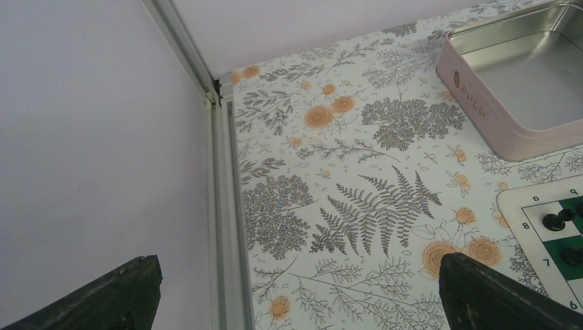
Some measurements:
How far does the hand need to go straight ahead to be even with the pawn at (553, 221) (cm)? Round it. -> 17
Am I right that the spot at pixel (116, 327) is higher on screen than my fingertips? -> no
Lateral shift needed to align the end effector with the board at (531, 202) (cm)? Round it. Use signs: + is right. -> 25
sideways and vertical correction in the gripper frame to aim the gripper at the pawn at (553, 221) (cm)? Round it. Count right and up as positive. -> (25, -10)
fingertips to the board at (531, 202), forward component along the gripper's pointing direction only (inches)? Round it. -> 8
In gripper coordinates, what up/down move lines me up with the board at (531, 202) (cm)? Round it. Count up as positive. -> -10
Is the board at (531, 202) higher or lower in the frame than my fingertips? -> higher
